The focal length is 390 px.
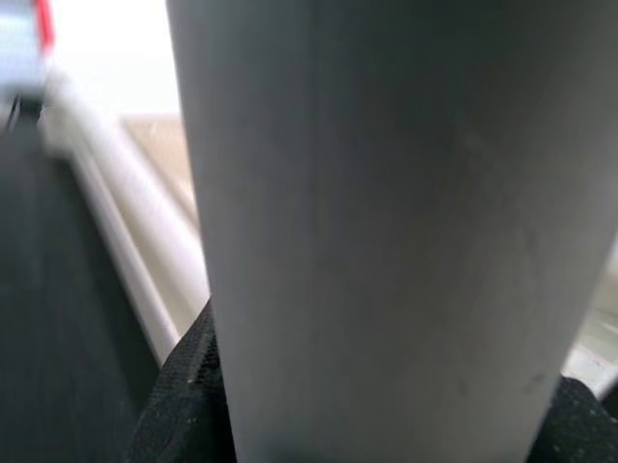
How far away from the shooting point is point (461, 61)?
4.2 cm

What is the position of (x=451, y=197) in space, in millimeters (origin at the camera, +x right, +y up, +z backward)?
(17, 4, -46)

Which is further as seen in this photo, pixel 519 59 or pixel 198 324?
pixel 198 324

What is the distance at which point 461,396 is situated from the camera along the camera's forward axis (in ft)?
0.186

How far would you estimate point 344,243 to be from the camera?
4.9cm

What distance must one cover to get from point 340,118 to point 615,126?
3.3cm

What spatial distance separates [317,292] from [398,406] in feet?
0.073

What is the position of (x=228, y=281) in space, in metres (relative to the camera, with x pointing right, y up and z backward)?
(-0.013, -0.008, -0.061)

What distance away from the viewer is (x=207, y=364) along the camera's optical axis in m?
0.068

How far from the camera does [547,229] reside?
0.049 meters

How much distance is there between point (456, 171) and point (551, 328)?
1.14 inches

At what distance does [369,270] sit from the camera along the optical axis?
5.0 centimetres

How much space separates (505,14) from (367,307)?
3.7cm

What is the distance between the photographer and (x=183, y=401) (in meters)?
0.063

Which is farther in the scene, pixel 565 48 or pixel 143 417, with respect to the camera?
pixel 143 417

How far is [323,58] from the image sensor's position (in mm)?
44

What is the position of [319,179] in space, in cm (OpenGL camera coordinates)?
(0.1, 0.6, -4.8)

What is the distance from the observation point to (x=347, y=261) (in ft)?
0.164

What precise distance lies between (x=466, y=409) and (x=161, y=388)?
4.9 centimetres

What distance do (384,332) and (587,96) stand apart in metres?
0.037
